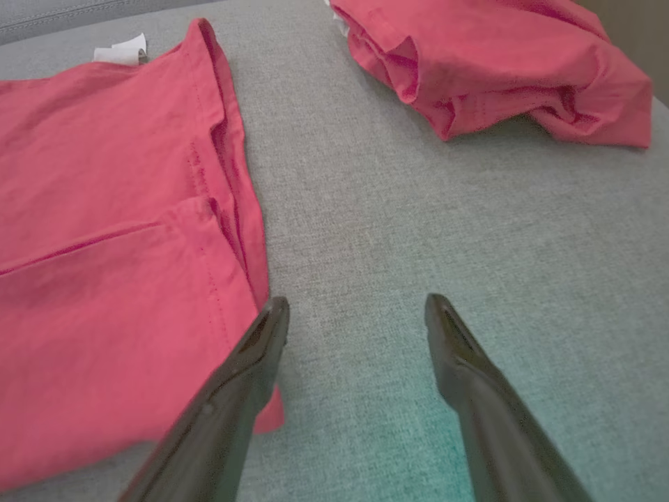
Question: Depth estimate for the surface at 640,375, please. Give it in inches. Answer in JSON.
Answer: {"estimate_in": 5}

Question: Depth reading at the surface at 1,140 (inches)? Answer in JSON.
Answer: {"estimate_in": 8}

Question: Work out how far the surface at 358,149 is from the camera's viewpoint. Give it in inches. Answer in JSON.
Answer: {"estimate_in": 7}

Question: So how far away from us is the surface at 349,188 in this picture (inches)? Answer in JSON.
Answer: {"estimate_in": 7}

